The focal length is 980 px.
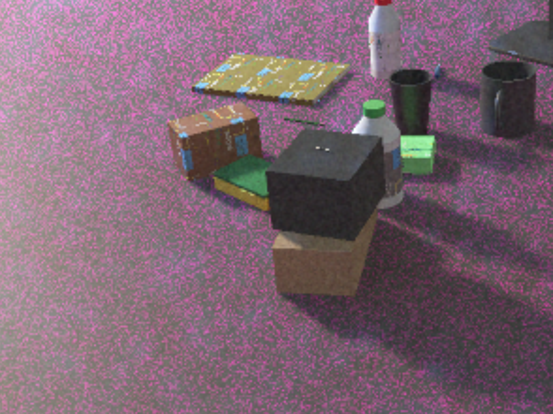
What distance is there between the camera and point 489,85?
57.06 inches

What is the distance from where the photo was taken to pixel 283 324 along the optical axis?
1136 millimetres

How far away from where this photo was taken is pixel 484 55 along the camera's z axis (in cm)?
176.8

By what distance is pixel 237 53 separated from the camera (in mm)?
1863

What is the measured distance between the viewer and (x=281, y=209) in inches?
46.21

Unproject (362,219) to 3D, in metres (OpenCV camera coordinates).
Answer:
(0.103, 0.015, 1.169)

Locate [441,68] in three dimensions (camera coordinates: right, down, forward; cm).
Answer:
(29.3, -24.6, 171.8)

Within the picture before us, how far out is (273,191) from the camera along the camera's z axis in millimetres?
1164

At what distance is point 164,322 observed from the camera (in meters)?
1.164

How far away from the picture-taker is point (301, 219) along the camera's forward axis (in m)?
1.168

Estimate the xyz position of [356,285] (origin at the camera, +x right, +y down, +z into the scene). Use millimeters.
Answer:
(96, 93, 1175)

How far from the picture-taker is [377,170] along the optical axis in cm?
119.8
